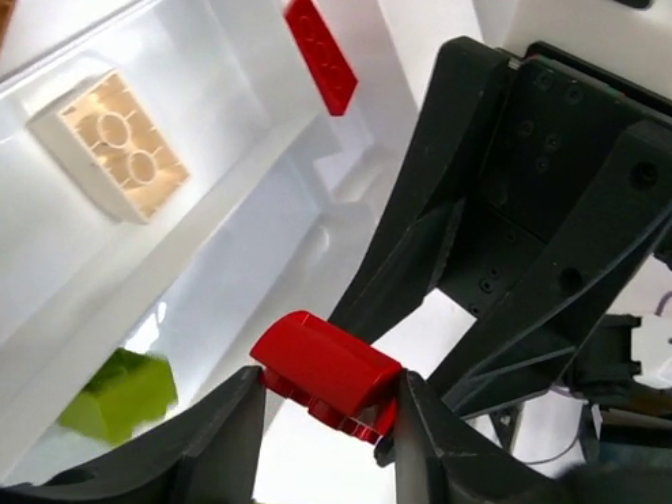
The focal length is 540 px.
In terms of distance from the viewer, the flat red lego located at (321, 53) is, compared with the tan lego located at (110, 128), farther.
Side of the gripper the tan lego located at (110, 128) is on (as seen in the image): left
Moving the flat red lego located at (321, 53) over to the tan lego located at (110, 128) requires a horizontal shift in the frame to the left.
